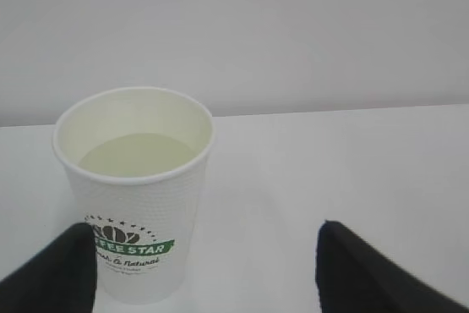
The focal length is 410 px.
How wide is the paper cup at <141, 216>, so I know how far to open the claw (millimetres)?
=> ~69 mm
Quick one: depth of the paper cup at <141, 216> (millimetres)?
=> ~203 mm
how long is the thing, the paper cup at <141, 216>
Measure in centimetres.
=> ~12.4 cm
